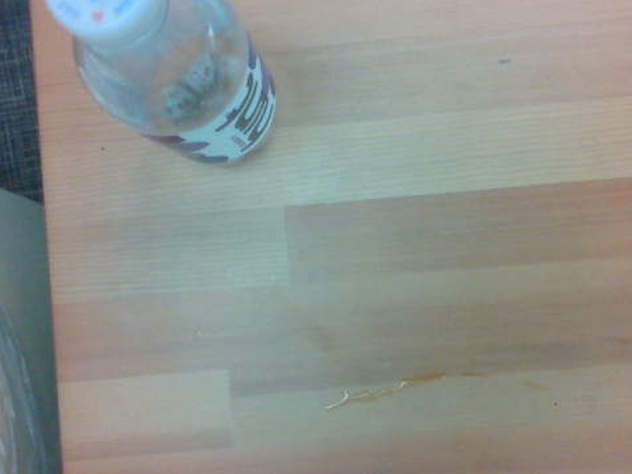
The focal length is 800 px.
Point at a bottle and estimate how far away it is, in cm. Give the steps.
Location: (173, 54)
Edge pixels: (87, 87), (228, 1)
Span in pixels = √((228 - 87)² + (87 - 1)²) = 165 px
Actual span ≈ 6.4 cm
Depth = focal length × actual span / span in pixels = 800 × 6.4 / 165 = 31.0 cm
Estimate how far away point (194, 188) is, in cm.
44.6
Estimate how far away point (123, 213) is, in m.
0.446
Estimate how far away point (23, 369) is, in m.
0.597
